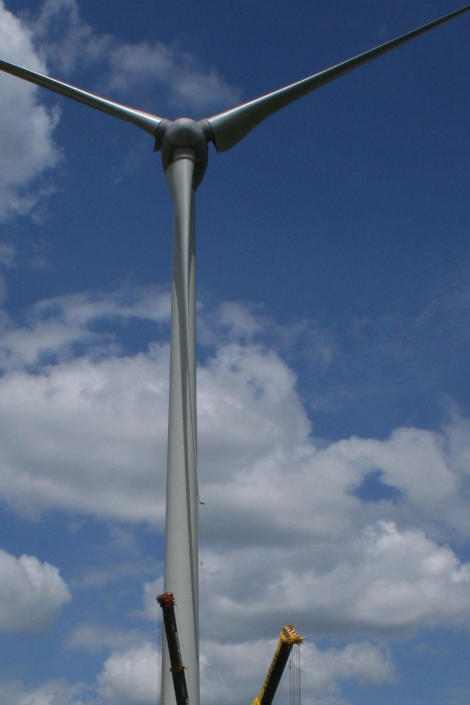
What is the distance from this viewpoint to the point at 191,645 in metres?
46.4

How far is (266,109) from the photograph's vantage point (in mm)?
54232

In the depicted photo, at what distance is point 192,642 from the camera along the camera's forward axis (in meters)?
46.6

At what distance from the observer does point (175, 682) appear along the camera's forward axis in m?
45.9

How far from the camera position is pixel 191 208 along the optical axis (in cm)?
5118

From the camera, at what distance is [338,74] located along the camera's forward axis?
170 feet
